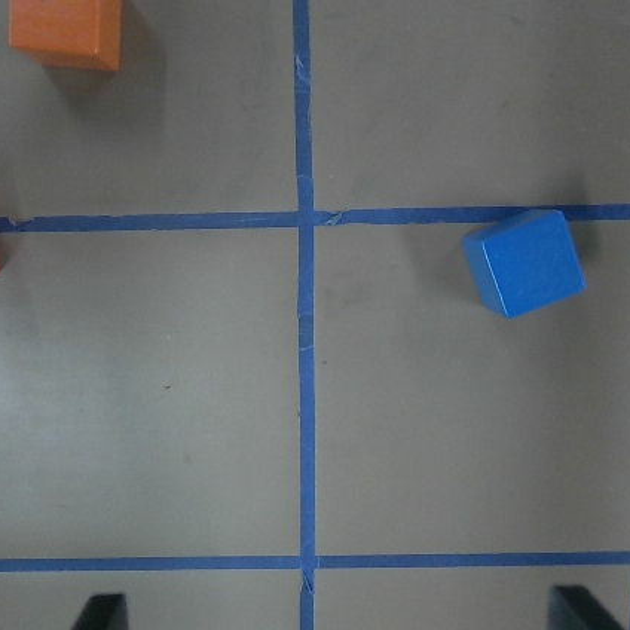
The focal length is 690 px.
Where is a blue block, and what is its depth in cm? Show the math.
Position in the image: (522, 259)
Edges: (476, 280), (573, 244)
Span in the image = sqrt((573 - 476)^2 + (280 - 244)^2) = 103 px
Actual span: about 5.8 cm
Depth = focal length * actual span / span in the image = 690 * 5.8 / 103 = 38.9 cm
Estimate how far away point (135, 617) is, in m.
0.495
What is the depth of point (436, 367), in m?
0.456
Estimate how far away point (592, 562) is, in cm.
48.3
